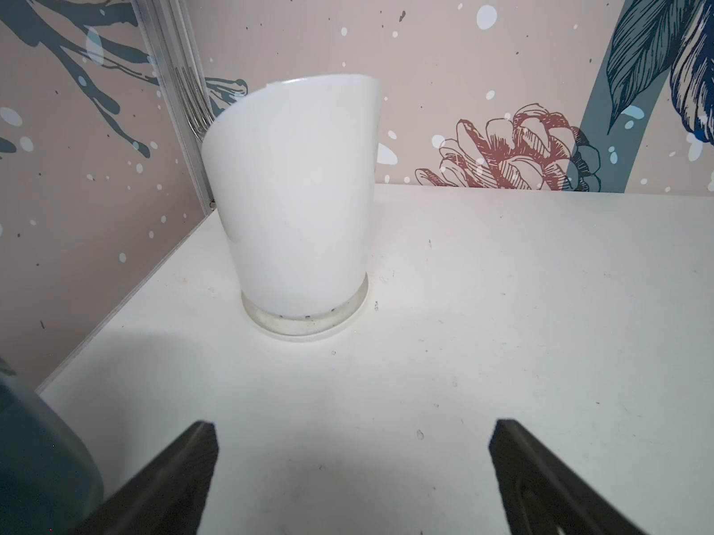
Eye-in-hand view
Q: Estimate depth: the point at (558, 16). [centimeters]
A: 35.5
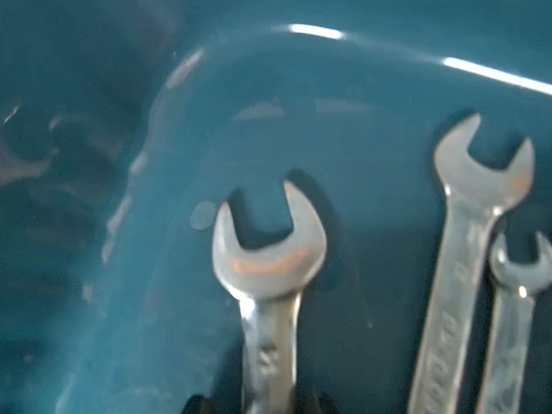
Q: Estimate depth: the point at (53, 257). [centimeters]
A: 9.6
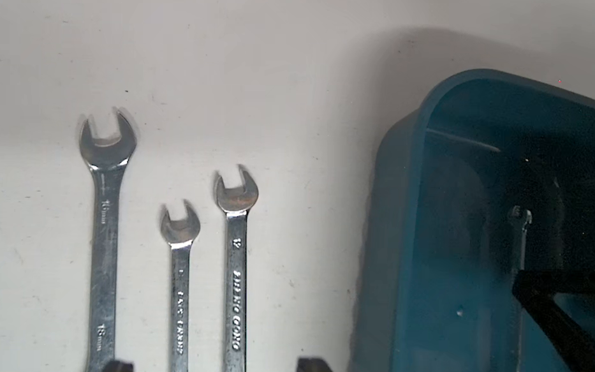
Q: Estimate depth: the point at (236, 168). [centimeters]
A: 26.7
